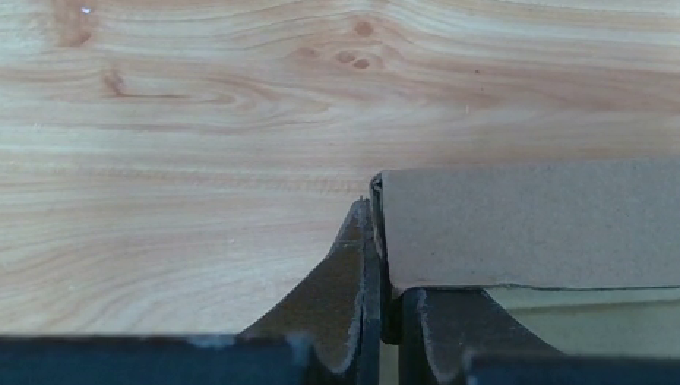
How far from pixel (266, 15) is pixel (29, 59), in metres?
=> 0.074
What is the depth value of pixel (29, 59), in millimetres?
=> 201
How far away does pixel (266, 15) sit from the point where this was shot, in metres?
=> 0.197
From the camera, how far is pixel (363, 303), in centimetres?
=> 9.0
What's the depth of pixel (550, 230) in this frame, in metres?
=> 0.098
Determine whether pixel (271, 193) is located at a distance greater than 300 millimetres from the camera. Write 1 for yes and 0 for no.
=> 0
